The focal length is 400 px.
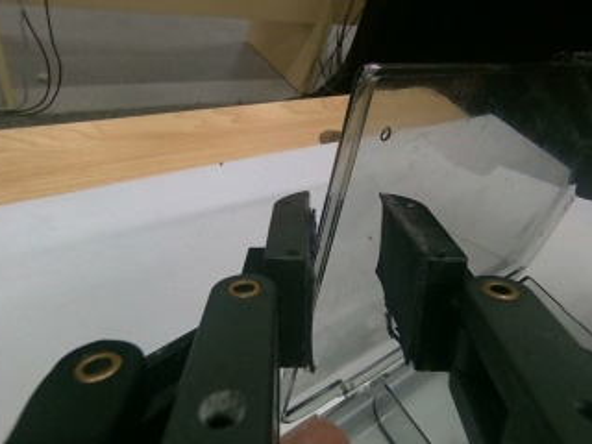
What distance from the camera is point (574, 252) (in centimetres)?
34.8

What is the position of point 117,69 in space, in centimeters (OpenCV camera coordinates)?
(-70.6, -60.5, 158.9)

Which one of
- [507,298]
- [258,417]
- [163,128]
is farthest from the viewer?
[163,128]

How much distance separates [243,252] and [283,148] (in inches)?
6.16

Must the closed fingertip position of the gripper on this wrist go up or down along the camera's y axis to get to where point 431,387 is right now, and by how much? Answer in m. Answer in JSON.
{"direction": "down", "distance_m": 0.084}

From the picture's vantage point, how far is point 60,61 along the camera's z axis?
4.877 feet

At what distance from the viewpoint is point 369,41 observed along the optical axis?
4.415 feet

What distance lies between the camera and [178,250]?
0.239 m

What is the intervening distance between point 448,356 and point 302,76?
1841mm

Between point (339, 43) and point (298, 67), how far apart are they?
8.80 inches

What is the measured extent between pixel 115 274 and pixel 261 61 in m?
1.929

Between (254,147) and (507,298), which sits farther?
(254,147)

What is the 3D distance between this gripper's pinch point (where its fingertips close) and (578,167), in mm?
153

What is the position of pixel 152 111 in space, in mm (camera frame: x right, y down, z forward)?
(-525, -404, 1474)

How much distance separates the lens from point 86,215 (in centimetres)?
24.0

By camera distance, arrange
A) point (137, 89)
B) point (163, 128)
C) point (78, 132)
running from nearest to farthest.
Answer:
point (78, 132) < point (163, 128) < point (137, 89)

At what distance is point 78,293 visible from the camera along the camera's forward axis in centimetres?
20.5

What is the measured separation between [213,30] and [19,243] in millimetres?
2122

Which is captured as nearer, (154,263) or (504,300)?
(504,300)

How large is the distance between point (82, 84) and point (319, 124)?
137.7 centimetres

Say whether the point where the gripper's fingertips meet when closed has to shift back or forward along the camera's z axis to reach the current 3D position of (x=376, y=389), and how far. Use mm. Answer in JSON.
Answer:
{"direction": "forward", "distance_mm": 94}

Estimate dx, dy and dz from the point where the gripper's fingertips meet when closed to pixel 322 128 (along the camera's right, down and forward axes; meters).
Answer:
(0.016, -0.105, 0.311)

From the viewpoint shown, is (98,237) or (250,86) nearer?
(98,237)

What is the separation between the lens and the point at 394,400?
0.676ft

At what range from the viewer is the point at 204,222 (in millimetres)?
260

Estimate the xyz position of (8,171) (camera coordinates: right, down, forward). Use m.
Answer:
(-0.194, -0.034, 0.272)

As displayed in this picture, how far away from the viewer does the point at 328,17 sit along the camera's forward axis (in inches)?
63.92
